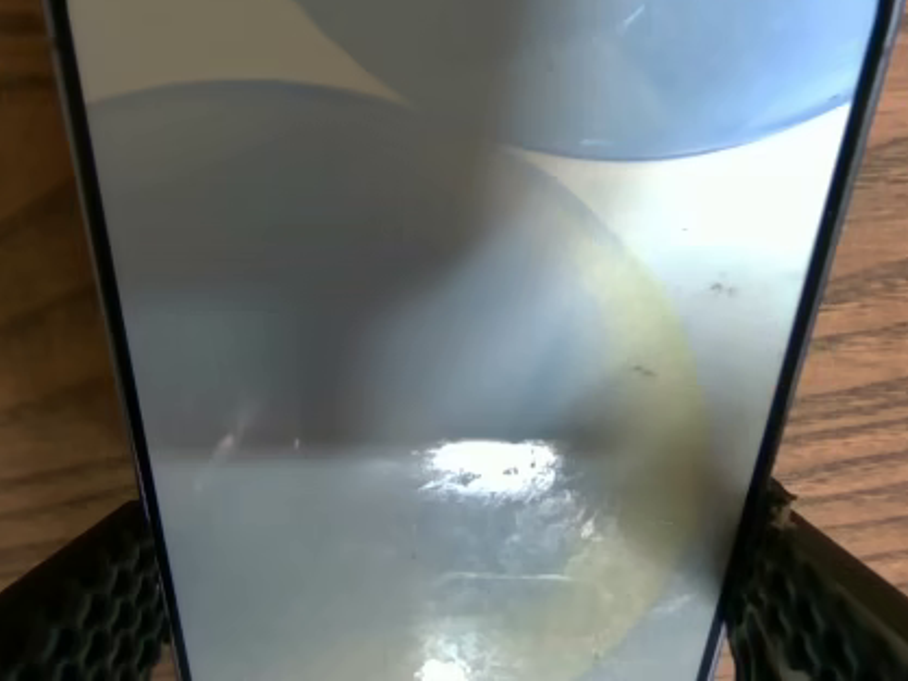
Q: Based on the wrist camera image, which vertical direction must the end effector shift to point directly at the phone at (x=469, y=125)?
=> up
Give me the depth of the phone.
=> about 67 mm
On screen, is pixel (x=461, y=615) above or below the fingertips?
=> below
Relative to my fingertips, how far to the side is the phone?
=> right: 6 mm
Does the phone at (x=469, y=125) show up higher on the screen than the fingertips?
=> yes
